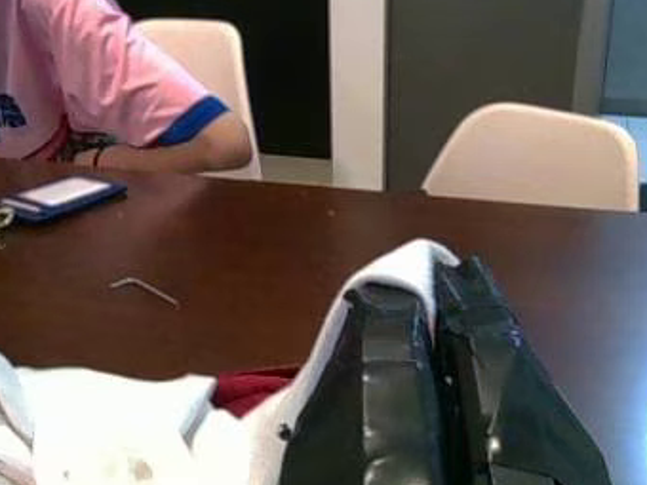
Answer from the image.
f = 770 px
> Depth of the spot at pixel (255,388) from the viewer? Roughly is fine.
The camera is separated from the spot at pixel (255,388) by 35 cm.
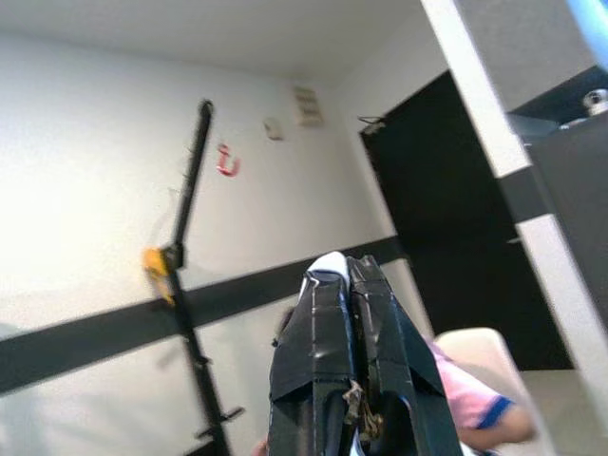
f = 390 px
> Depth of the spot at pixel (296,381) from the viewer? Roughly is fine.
The camera is separated from the spot at pixel (296,381) by 7 cm.
